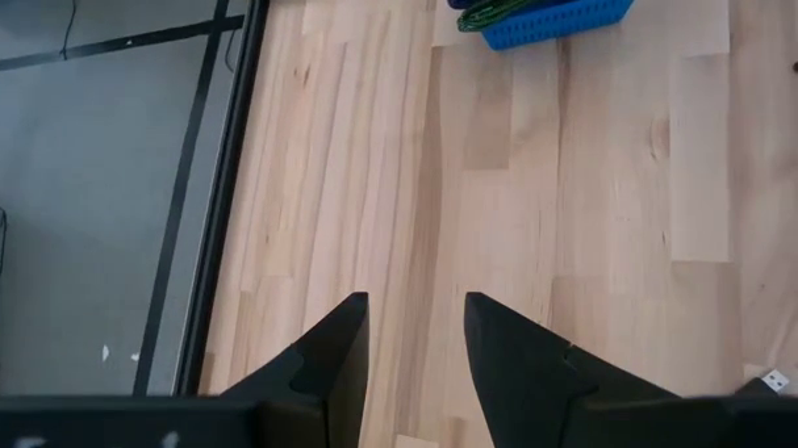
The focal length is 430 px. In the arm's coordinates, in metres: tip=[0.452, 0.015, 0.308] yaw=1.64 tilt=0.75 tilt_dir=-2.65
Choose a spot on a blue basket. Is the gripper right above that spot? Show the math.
Blue basket: pixel (548, 21)
Where the gripper would land: (517, 363)
Offset right in the picture: about 0.064 m
Offset up in the picture: about 0.307 m
Picture right, in the arm's axes = (cos(yaw), sin(yaw)) = (cos(1.64), sin(1.64)) = (-0.069, 0.998)
Picture up, in the arm's axes = (-sin(yaw), cos(yaw)) = (-0.998, -0.069)
Move = offset right * picture right + offset up * picture up = 0.064 * (-0.069, 0.998) + 0.307 * (-0.998, -0.069) = (-0.311, 0.043) m
Goal = tip + move = (0.452, 0.015) + (-0.311, 0.043) = (0.141, 0.058) m
Length of the move = sqrt((-0.311)^2 + 0.043^2) = 0.314 m
Lined up (within 0.02 m)? 0.314 >= 0.02, so no
